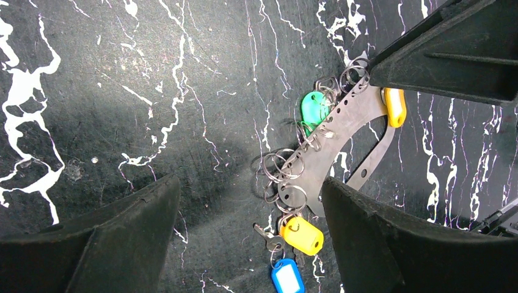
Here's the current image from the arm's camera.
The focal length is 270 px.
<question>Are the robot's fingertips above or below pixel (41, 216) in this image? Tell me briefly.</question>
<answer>The robot's fingertips appear above pixel (41, 216) in the image.</answer>
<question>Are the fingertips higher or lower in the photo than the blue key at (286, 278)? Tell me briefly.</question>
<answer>The fingertips are higher in the photo.</answer>
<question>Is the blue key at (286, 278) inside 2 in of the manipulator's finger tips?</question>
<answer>No</answer>
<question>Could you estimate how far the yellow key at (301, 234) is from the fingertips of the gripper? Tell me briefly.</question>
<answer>The yellow key at (301, 234) is 3.4 in away.</answer>
